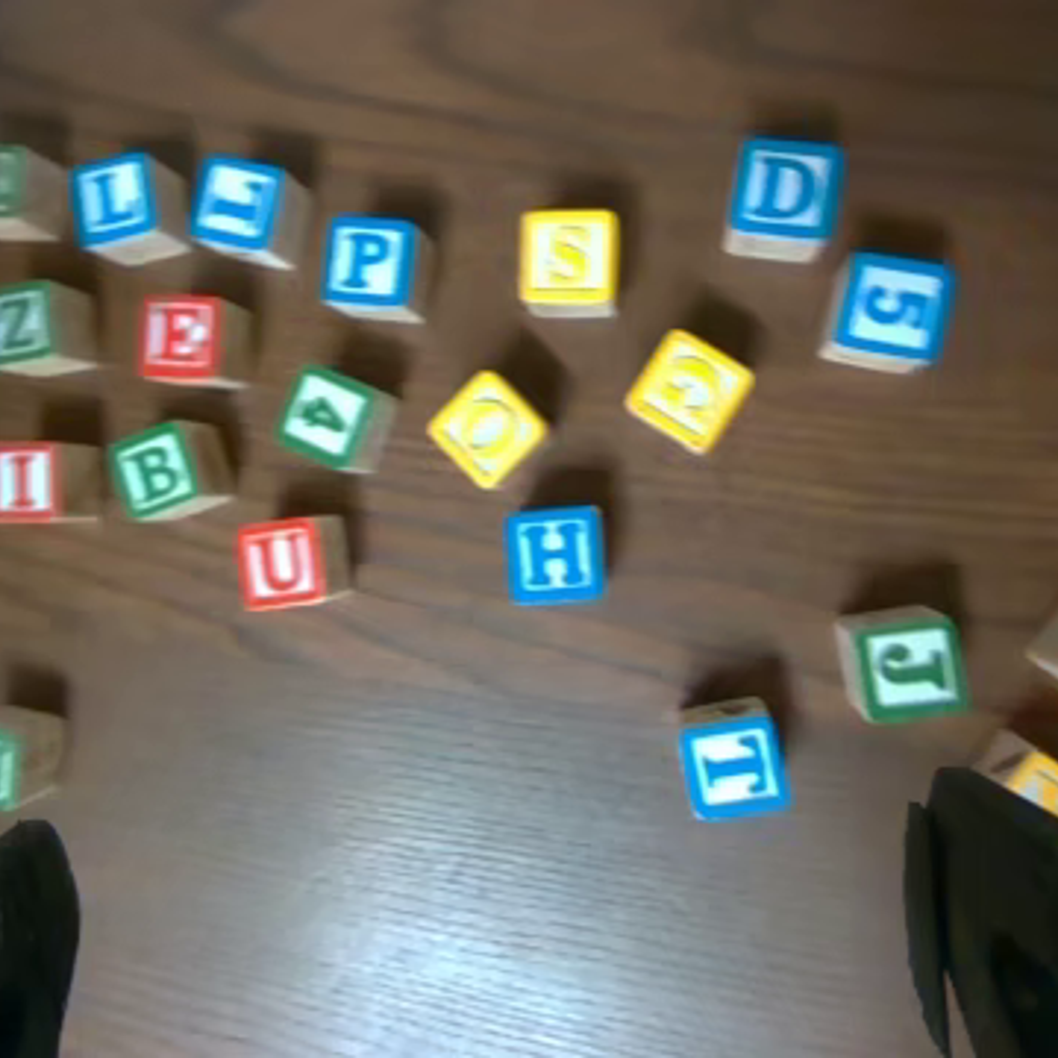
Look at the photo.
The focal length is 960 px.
Right or left: which direction should I push the block @ (692, 386) to widen its gap from the photo's centre line?
Right
In a mirror-image copy of this photo, is the yellow cube @ (489, 427) to the right or left of the block @ (692, 386)?
Right
